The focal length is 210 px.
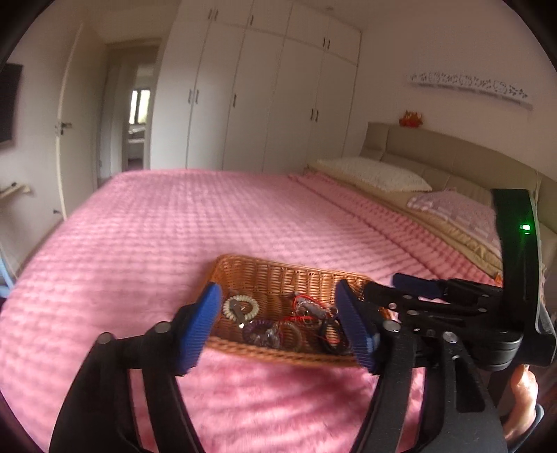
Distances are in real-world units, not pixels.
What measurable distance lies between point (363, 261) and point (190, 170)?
42.13 inches

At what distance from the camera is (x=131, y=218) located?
1.719ft

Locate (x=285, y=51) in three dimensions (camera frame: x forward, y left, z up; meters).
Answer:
(1.575, -0.071, 1.776)

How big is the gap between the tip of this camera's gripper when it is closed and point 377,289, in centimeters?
9.0

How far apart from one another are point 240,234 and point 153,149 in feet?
5.33

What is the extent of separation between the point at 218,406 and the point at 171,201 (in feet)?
2.19

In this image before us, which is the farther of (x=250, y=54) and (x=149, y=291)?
(x=250, y=54)

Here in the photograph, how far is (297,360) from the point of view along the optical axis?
8.05 inches

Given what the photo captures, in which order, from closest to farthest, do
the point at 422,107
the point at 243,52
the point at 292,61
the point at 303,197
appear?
the point at 303,197 < the point at 422,107 < the point at 243,52 < the point at 292,61

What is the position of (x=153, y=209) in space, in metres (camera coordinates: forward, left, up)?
(0.607, 0.405, 0.069)

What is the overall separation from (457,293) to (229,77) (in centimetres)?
211.0

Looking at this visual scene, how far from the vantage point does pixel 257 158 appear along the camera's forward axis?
6.654ft

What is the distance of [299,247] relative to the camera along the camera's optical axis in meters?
0.56

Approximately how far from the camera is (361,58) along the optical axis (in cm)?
178.0

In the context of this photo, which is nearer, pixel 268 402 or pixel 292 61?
pixel 268 402

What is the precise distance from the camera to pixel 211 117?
167.6cm

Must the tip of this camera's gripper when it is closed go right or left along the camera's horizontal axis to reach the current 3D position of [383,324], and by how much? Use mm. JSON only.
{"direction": "right", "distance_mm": 49}

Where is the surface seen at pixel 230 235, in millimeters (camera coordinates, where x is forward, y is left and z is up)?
(547, 124, -13)

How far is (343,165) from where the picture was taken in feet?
4.43

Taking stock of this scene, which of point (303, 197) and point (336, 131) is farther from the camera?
point (336, 131)

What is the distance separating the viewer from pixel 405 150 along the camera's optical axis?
1379mm

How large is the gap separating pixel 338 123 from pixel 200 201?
80.37 inches

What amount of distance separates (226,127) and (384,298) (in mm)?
1989

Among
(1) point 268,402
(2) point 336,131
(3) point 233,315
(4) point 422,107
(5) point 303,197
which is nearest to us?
(1) point 268,402

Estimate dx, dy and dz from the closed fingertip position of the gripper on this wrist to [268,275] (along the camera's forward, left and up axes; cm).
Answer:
(23.8, 1.6, -4.3)

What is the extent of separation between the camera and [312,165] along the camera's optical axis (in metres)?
1.54

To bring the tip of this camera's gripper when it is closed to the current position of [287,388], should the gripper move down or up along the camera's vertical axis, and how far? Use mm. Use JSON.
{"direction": "down", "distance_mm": 164}
